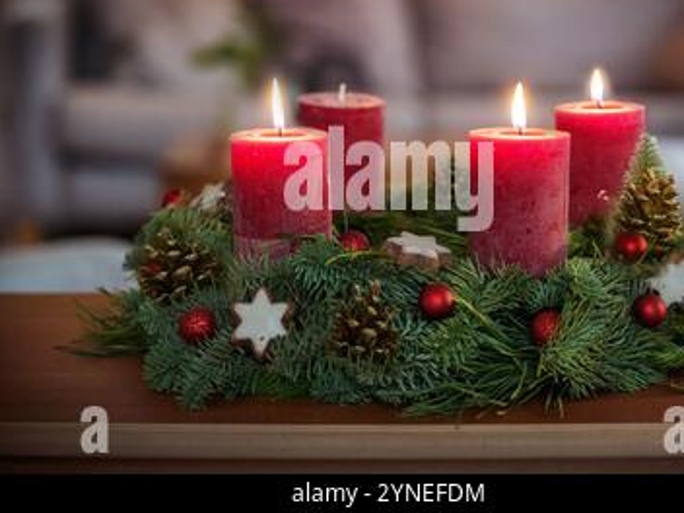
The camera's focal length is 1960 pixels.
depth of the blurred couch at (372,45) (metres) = 4.62
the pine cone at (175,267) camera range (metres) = 1.46
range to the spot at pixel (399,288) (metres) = 1.39
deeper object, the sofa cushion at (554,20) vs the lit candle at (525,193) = sofa cushion
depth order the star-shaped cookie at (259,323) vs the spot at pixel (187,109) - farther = spot at pixel (187,109)
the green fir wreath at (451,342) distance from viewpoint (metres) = 1.37
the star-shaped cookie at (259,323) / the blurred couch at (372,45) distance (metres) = 3.27
